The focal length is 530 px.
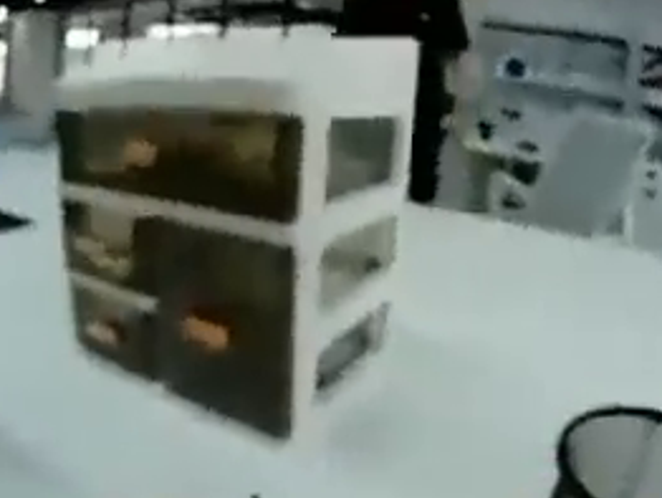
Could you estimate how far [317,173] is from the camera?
0.945ft

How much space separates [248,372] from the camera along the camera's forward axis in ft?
1.059

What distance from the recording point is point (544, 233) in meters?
0.929

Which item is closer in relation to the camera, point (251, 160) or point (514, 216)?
point (251, 160)

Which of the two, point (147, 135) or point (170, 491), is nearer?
point (170, 491)

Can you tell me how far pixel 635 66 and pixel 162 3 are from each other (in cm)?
510.5

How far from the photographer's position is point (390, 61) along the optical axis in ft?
1.129

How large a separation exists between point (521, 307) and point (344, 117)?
0.377m

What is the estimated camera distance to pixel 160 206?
0.327 meters

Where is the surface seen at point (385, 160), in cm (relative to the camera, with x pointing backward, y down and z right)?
(-37.7, -6.3, 3.8)

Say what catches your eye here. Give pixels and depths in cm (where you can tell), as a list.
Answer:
- mesh cup [653,494]
- desk [524,332]: 51.7 cm

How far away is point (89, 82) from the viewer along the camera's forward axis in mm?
339

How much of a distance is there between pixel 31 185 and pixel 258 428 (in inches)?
41.42

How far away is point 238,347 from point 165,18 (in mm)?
6328

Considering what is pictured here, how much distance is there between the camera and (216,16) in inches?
225.82

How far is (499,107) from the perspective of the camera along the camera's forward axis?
4.892 m

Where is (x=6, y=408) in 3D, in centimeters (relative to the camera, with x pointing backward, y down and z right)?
(-33.4, 11.5, -24.3)

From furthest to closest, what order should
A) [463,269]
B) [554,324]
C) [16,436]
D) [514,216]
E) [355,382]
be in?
[514,216] > [463,269] > [554,324] > [355,382] > [16,436]
